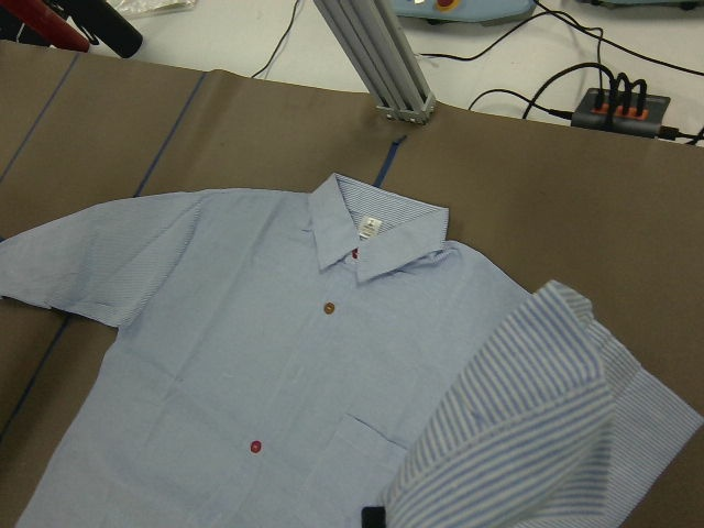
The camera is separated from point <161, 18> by 114.9 cm.
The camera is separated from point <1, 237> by 92.1 cm.
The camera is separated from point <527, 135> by 54.6 cm.
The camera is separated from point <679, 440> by 37.8 cm.
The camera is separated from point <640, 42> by 63.2 cm.
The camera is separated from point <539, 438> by 15.7 cm.
